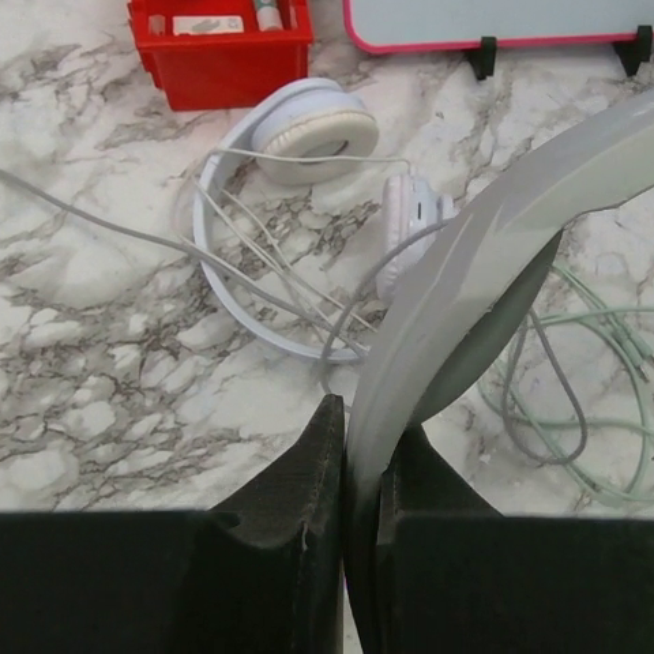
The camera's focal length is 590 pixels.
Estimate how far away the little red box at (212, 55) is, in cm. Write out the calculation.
Real size ~ 12.1 cm
Edges: (139, 55), (307, 55)
Size in pixels = 307 - 139 = 168 px
Distance from the camera = focal length * real size / size in pixels = 590 * 12.1 / 168 = 42.5 cm
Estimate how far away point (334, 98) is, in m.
0.403
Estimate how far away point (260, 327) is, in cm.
39.3
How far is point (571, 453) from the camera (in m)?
0.427
